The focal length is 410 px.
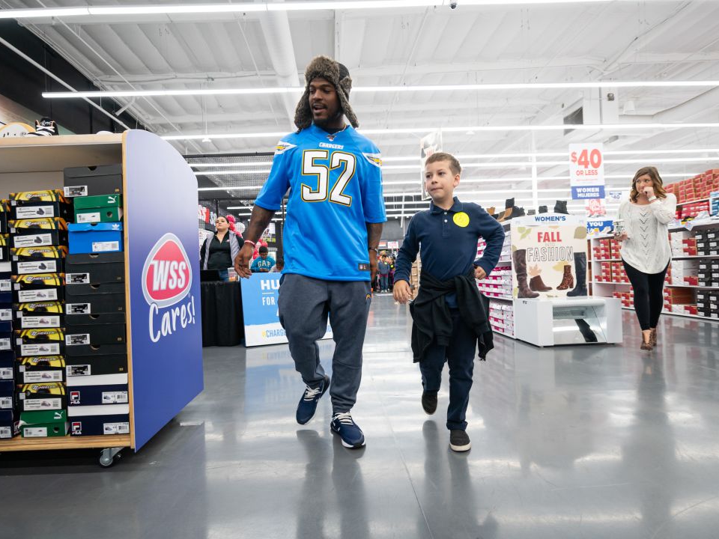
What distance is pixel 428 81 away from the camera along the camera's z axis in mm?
9629

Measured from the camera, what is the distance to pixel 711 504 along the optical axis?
131 cm

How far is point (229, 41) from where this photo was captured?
7652 millimetres

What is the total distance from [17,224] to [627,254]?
450 centimetres

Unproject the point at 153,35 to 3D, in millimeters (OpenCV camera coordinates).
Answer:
(-3785, -4283, 7322)

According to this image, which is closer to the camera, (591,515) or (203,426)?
(591,515)

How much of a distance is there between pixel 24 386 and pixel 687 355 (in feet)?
15.0

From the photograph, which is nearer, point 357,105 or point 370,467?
point 370,467

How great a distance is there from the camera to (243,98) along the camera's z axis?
32.9 feet

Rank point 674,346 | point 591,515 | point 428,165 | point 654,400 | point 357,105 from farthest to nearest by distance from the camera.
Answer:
1. point 357,105
2. point 674,346
3. point 654,400
4. point 428,165
5. point 591,515

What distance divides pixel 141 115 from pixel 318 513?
11.9m

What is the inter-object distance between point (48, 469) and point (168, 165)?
4.65 ft

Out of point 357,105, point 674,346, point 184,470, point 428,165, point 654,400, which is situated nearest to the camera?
point 184,470

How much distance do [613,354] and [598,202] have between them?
790 cm

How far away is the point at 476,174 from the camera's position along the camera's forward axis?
1829cm

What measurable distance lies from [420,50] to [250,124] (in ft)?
19.0

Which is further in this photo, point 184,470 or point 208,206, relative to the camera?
point 208,206

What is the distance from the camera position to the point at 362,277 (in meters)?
1.75

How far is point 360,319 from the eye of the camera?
176 centimetres

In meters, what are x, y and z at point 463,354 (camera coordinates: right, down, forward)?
(0.45, 0.37, 1.80)

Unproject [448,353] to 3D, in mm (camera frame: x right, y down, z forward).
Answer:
(391, 375, 1846)

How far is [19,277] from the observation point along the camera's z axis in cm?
161

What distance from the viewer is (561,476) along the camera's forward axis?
1488 millimetres
